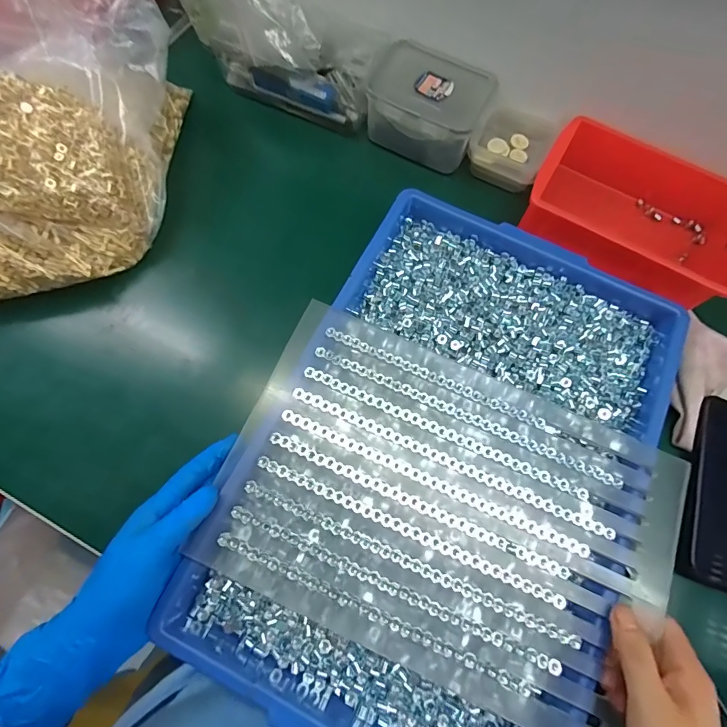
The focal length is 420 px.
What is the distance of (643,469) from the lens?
0.33 meters

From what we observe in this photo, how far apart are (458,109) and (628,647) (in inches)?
18.70

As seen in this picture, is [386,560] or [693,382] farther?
[693,382]

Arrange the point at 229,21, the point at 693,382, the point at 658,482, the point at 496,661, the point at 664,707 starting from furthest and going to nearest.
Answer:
the point at 229,21 → the point at 693,382 → the point at 658,482 → the point at 496,661 → the point at 664,707

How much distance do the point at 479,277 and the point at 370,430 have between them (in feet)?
0.61

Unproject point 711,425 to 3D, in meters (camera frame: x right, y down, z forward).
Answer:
(0.370, 0.066, 0.446)

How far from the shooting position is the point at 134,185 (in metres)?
0.40

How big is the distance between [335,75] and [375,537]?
48.7cm

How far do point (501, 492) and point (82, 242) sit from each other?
0.43 metres

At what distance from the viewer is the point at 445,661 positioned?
0.30 m

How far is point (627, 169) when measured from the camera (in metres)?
0.45

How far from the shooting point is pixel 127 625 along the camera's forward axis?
26.9 cm

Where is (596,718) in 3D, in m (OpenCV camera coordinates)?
(0.153, 0.233, 0.276)

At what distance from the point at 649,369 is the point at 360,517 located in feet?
0.95

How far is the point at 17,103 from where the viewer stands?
14.75 inches

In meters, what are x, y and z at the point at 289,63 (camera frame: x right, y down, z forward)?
(-0.075, -0.303, 0.425)

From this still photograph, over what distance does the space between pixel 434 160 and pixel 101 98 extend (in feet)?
1.08

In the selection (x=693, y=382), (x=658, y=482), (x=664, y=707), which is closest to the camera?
(x=664, y=707)

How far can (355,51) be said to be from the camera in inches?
18.81

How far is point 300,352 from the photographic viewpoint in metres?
0.34

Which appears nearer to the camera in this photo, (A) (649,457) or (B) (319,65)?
(A) (649,457)

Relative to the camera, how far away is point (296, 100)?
476 mm

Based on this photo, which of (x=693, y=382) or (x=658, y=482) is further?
(x=693, y=382)
